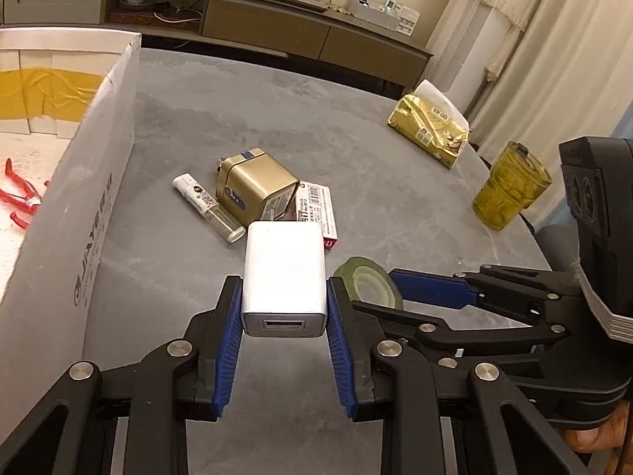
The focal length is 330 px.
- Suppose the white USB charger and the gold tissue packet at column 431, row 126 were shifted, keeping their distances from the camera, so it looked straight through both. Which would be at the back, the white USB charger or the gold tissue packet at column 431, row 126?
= the gold tissue packet
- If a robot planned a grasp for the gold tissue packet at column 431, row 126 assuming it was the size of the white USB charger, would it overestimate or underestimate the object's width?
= underestimate
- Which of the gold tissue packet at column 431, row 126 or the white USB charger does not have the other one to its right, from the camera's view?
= the gold tissue packet
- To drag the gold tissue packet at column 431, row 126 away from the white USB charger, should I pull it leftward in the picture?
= no
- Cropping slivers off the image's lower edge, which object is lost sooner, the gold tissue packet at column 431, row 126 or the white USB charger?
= the white USB charger
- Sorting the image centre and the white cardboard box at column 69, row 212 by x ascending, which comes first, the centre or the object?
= the object
